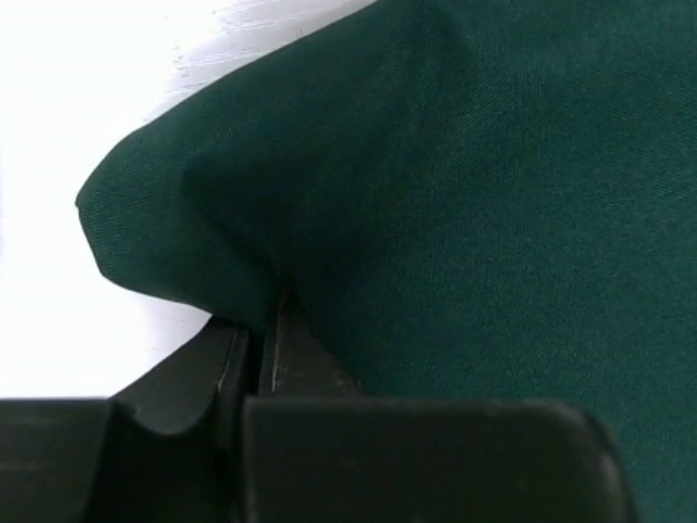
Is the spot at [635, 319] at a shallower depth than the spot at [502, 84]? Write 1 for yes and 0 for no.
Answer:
0
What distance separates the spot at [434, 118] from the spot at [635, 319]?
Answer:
roughly 0.069 m
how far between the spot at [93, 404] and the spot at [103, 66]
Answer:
roughly 0.108 m
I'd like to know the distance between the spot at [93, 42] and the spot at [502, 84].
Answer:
roughly 0.086 m
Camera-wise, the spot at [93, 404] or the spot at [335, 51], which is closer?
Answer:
the spot at [93, 404]
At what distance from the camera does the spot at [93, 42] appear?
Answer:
roughly 0.118 m
